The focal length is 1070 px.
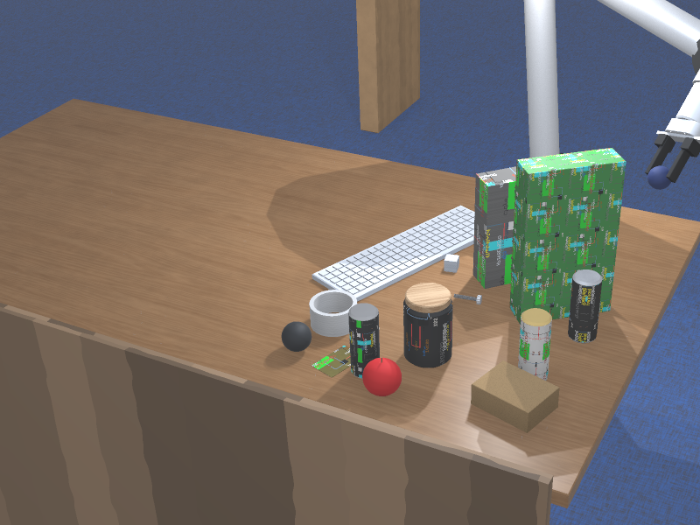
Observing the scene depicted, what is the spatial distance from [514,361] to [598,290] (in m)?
0.198

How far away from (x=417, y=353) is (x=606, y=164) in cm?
47.7

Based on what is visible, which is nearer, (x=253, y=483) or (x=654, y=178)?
(x=253, y=483)

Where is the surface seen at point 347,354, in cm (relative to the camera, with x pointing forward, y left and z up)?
(198.7, 0.4, -17.2)

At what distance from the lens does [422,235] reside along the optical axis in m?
2.326

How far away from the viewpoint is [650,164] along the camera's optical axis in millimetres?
1949

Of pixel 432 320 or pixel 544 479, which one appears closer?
pixel 544 479

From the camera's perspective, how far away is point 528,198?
1.909 meters

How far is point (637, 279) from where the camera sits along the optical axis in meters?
2.173

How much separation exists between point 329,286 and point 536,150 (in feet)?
1.824

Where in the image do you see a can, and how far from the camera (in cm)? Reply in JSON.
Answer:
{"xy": [363, 336], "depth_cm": 187.0}

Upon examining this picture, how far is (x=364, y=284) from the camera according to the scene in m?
2.162

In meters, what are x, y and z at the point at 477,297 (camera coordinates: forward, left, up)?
(2.107, -0.251, -0.068)

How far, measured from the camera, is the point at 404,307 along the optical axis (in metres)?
1.908

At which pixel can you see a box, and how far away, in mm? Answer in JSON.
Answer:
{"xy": [514, 395], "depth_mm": 1797}

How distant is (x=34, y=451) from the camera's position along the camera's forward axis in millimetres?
2049

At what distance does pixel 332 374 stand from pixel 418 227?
535 millimetres

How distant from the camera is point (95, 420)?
1.901 metres

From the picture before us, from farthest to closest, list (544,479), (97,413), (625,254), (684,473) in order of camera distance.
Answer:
(684,473), (625,254), (97,413), (544,479)
